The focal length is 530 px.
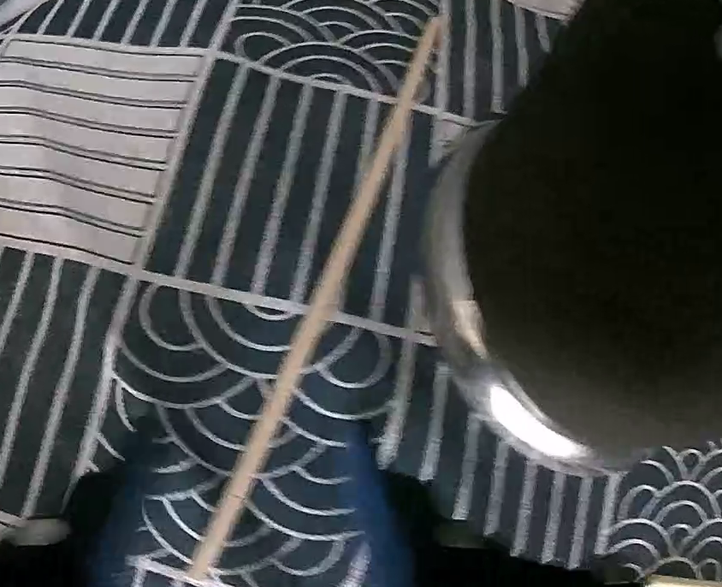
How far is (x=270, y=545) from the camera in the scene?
0.118m

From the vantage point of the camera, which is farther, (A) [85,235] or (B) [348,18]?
(B) [348,18]

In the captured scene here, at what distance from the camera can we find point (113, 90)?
0.142 meters

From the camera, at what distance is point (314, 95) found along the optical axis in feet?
0.511

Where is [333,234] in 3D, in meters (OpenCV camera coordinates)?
(-0.007, -0.016, 0.144)

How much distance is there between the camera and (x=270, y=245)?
0.455 ft

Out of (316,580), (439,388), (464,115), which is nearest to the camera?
(316,580)

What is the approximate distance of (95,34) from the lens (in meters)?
0.146

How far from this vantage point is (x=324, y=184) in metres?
0.147

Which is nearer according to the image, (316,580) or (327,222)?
(316,580)

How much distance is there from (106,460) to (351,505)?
6.3 cm

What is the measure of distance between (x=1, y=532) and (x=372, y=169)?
0.145m

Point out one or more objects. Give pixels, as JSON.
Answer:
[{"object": "black utensil holder", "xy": [701, 192]}]

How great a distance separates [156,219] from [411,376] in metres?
0.080

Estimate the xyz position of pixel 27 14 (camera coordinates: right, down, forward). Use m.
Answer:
(-0.114, -0.104, 0.143)

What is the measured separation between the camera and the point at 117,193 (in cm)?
13.3

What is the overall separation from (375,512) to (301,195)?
0.086 meters

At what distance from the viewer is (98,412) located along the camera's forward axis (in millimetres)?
117
